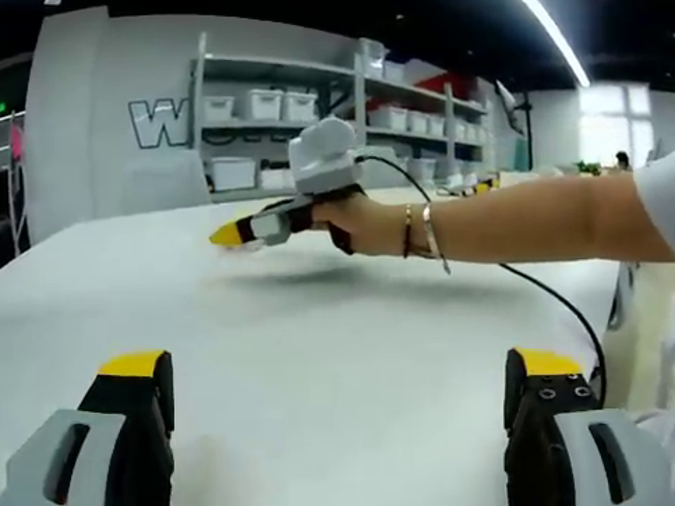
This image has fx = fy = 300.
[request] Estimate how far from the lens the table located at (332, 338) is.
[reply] Around 0.22 m
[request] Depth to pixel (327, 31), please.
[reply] Around 2.83 m
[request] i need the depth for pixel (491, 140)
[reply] Around 3.85 m
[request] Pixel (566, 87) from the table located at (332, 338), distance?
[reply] Around 5.45 m
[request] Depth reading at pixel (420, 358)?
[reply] Around 0.19 m
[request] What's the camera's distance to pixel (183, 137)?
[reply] Around 2.32 m
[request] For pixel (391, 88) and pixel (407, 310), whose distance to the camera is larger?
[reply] Pixel (391, 88)
